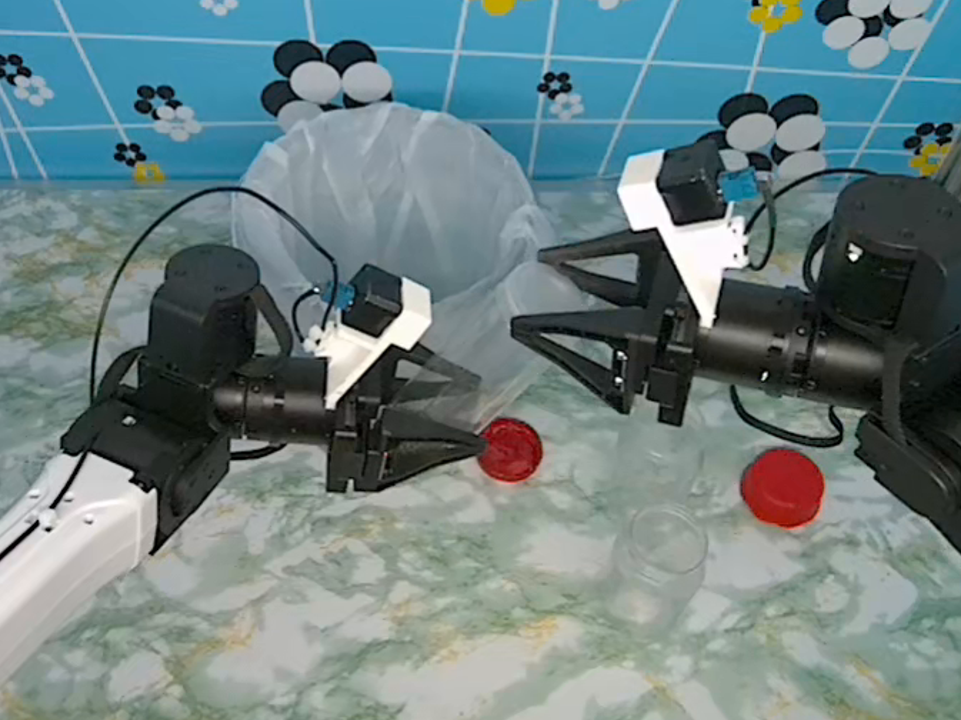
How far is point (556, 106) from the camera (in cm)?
119.2
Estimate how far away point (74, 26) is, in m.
1.105
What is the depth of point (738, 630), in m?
0.896
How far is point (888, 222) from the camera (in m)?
0.487
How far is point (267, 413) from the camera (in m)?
0.658
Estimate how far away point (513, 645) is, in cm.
89.3
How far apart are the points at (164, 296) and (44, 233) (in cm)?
64.8
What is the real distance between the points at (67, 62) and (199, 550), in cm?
54.7
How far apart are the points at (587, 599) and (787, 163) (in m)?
0.611
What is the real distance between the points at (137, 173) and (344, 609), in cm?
59.8
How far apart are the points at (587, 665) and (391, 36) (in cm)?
65.0
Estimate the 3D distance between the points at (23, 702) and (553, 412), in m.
0.539
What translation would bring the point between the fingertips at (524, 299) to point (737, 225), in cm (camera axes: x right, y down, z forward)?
9.7, -3.9, -8.2
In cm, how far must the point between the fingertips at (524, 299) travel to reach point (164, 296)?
20.8
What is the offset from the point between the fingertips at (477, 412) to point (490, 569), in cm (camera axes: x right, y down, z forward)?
3.2, 16.9, 23.4
